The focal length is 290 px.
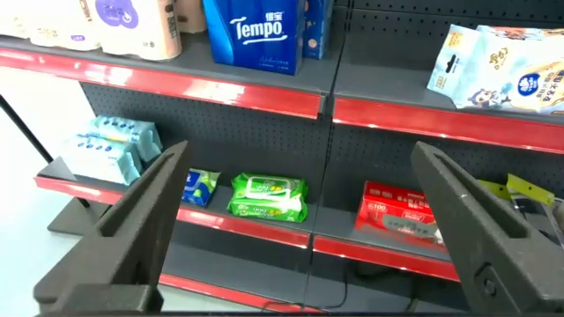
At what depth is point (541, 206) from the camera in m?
0.713

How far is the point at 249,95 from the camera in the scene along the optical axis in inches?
19.03

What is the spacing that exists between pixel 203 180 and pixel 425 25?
26.36 inches

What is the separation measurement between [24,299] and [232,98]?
1368 millimetres

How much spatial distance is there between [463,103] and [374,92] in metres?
0.130

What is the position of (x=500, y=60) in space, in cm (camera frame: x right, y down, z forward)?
(29.0, -13.9, 36.7)

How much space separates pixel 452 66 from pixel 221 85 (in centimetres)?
36.8

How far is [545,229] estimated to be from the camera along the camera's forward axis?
0.666 m

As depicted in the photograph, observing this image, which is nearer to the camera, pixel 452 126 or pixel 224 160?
pixel 452 126

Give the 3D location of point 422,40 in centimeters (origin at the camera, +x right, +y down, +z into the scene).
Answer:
(32.0, -28.1, 62.4)

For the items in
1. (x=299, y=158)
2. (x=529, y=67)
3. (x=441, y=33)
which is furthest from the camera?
(x=299, y=158)

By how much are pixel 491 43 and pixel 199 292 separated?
3.447 ft

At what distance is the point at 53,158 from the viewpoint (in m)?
1.258

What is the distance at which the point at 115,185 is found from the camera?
0.844 m

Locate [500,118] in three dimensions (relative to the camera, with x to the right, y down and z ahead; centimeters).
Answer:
(32.4, -7.0, 40.8)

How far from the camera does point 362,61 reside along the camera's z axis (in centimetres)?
54.8

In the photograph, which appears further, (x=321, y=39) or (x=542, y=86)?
(x=321, y=39)

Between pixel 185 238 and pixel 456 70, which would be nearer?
pixel 456 70

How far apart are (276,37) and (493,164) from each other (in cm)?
72.1

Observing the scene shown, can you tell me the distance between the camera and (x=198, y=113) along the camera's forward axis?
91.0 centimetres

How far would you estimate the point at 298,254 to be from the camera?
1.060 meters

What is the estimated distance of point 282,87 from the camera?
46.8cm

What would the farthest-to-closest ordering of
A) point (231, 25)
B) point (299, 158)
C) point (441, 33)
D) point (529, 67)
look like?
point (299, 158)
point (441, 33)
point (231, 25)
point (529, 67)
